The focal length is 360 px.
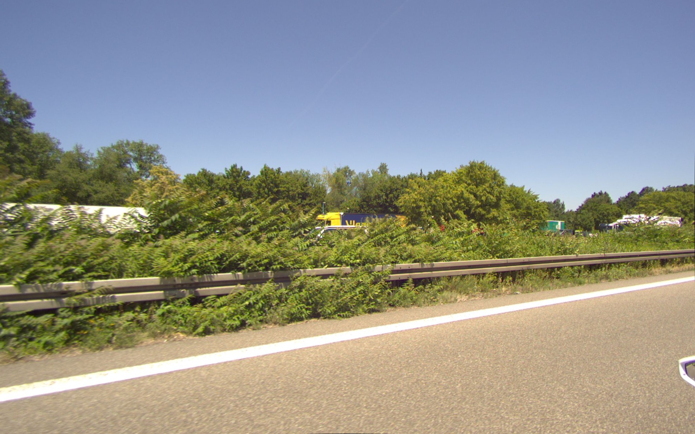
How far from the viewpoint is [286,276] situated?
19.2 ft

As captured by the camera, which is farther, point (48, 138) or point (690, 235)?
point (48, 138)

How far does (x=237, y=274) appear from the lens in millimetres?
5461

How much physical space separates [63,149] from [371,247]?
8794cm

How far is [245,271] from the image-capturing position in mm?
5481

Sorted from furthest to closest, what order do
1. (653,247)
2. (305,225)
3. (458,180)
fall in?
(458,180)
(653,247)
(305,225)

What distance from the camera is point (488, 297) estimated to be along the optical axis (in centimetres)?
727

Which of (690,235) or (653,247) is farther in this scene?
(690,235)

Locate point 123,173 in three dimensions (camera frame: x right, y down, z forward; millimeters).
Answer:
(-42227, -8332, 66400)

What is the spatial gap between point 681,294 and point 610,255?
4094 mm

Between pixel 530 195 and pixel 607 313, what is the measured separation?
5719 cm

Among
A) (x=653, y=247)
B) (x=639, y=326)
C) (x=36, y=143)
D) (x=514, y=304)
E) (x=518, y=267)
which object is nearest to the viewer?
(x=639, y=326)

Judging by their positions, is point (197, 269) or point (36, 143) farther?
point (36, 143)

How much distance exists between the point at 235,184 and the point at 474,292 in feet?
177

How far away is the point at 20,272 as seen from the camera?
4316 mm

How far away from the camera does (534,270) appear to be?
9675mm

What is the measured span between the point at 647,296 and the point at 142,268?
377 inches

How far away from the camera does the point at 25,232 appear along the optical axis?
4.85 metres

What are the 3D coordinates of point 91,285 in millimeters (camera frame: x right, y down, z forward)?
(-3249, 800, 4478)

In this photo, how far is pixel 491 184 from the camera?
4484 centimetres

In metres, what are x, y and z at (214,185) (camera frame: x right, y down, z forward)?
(-21.38, -5.18, 56.28)

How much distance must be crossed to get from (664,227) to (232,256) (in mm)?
19473

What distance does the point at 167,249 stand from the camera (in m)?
5.26
